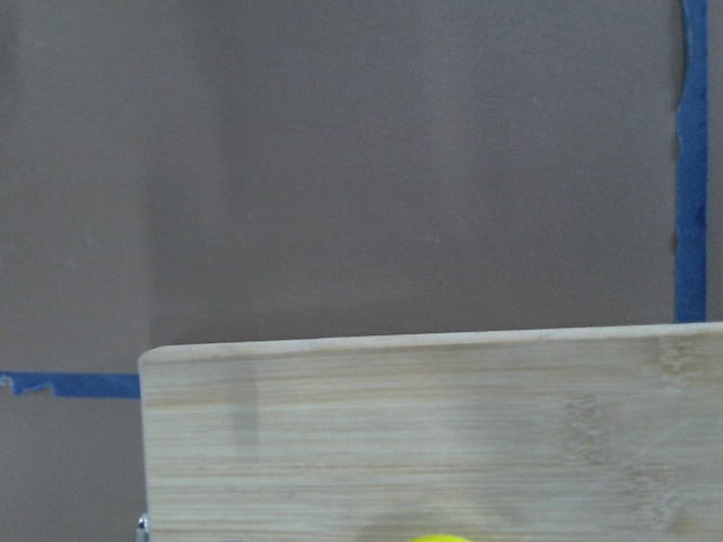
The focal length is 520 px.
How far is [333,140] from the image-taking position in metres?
0.201

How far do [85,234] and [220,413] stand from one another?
9.6cm

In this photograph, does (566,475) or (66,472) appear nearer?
(566,475)

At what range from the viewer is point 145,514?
7.92 inches

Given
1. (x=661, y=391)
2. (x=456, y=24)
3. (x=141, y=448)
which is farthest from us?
(x=141, y=448)

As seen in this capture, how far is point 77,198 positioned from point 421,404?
16.3cm

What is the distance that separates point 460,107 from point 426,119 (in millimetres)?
13

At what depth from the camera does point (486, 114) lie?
0.192 metres

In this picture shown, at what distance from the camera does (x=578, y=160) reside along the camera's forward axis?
18.8 centimetres

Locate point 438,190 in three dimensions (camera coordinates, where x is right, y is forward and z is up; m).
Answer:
(0.028, 0.195, 0.030)

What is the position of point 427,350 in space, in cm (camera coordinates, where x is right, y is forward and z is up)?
(2.2, 18.0, -2.8)

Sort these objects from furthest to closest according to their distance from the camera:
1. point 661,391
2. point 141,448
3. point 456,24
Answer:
point 141,448
point 456,24
point 661,391

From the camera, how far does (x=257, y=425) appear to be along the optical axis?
18.9cm

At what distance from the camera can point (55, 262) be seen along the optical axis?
0.219m

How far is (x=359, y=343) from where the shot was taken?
184mm

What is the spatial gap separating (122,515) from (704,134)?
26.8cm

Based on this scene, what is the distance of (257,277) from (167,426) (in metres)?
0.064

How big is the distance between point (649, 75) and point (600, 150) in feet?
0.101

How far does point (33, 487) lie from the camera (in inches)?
8.79

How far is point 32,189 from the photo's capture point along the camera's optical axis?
220mm

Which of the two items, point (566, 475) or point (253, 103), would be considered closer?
point (566, 475)

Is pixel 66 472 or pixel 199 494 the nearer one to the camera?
pixel 199 494

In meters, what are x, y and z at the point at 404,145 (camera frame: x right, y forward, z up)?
(0.016, 0.197, 0.047)
